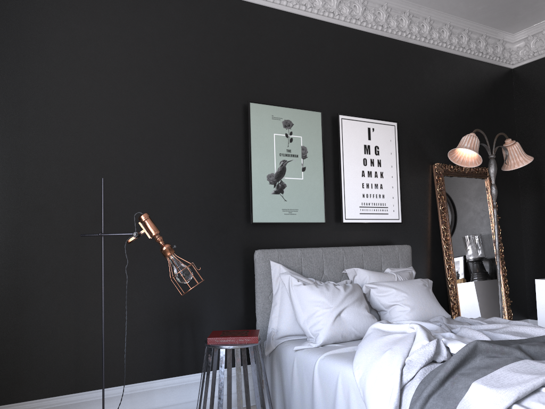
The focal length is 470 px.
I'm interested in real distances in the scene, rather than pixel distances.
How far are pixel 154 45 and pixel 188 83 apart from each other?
39 centimetres

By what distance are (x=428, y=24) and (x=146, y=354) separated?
4505 mm

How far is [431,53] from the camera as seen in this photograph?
17.7ft

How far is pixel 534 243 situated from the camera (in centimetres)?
584

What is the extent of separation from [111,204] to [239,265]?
116 cm

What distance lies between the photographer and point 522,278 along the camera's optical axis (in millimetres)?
5905

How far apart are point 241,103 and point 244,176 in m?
0.65

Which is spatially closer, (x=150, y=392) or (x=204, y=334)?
(x=150, y=392)

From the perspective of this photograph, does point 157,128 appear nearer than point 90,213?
No

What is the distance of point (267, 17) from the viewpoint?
14.2 feet

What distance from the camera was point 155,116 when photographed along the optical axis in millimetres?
3753

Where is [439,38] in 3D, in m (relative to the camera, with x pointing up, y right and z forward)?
(2.00, 1.91, 5.39)

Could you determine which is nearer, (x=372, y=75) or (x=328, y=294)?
(x=328, y=294)

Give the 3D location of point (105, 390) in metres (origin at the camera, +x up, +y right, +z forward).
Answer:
(-1.28, -1.21, 3.42)

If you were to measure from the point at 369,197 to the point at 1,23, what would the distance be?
134 inches

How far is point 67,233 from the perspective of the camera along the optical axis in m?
3.38

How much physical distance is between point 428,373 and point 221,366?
1.33 meters

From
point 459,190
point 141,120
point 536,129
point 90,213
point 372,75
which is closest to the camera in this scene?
point 90,213

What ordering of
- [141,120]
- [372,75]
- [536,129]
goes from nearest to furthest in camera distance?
[141,120]
[372,75]
[536,129]

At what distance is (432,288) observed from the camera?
5.12m

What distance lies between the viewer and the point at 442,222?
514 centimetres

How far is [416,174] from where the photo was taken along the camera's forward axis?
5125 mm

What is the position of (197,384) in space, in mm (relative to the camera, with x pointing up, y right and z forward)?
(-1350, -597, 3742)
